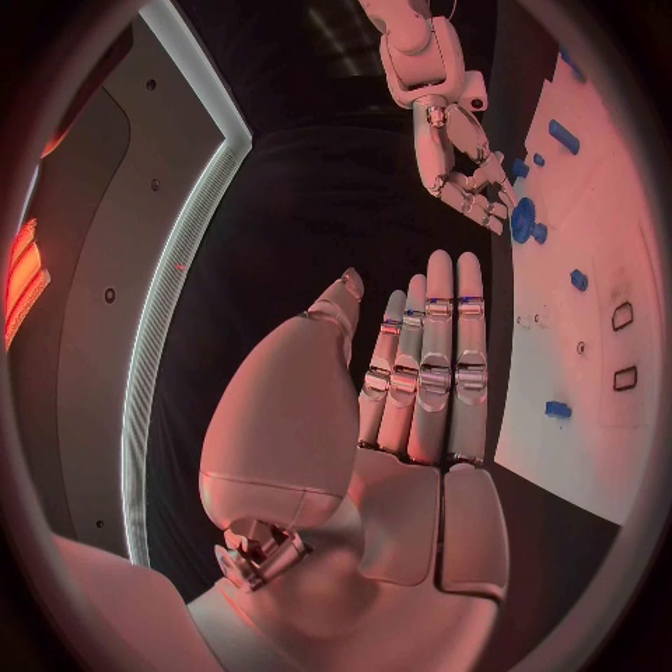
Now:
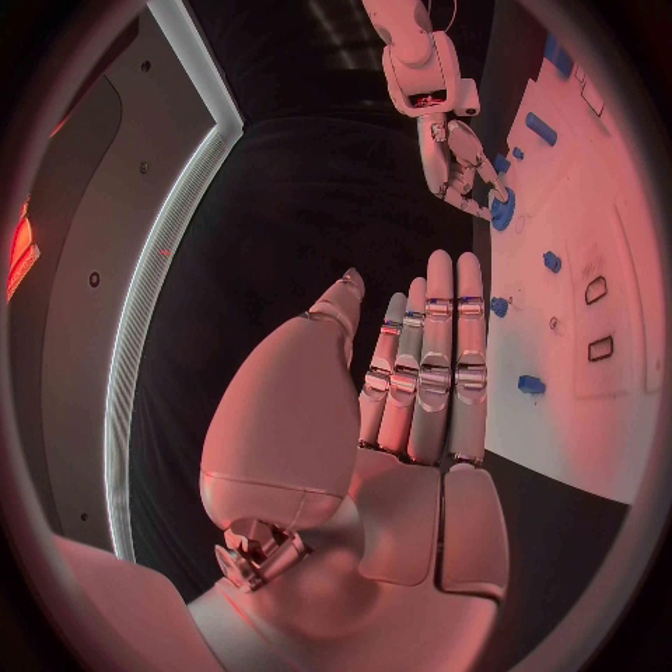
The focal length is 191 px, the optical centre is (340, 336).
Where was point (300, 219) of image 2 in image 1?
[311, 230]
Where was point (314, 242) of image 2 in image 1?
[326, 254]
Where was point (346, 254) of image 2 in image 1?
[357, 262]
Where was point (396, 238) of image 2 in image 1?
[410, 246]
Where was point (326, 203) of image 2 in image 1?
[337, 213]
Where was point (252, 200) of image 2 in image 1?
[263, 213]
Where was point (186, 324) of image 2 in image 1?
[201, 338]
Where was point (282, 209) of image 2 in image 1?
[292, 221]
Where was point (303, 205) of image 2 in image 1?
[313, 215]
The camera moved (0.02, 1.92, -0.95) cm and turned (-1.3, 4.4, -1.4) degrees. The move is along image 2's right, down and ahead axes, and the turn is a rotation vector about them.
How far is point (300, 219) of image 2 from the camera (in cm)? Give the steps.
Same point in image 1: (311, 230)
Lens distortion: too large to triangulate
Depth by eye: about 66.6 cm
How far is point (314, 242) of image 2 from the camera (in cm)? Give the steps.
Same point in image 1: (326, 254)
Lens distortion: too large to triangulate
Depth by eye: about 63.0 cm
